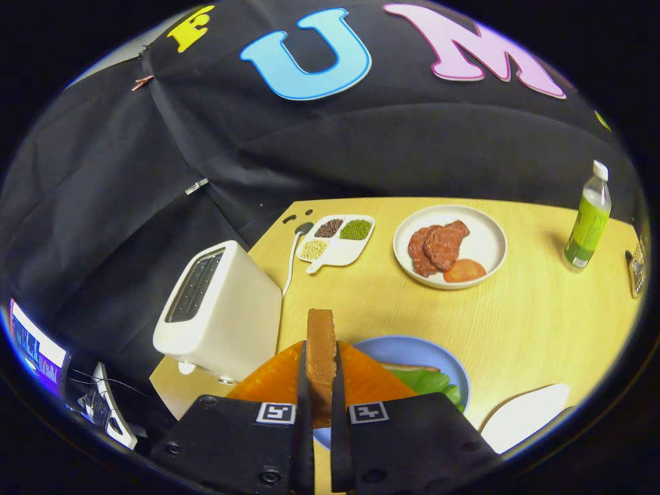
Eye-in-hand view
Which is at less depth: the divided dish at <337, 239> or the blue plate at <427, 354>? Answer: blue plate
Quick check: how far is the divided dish at <337, 239> from the white toaster at <218, 309> in centimetres? Roughly is fine. Just the number. Answer: 30
For the log: distance between the spot at pixel <183, 179> and the spot at pixel <255, 249> in centimetres? Roughly is fine. Just the number. Answer: 54
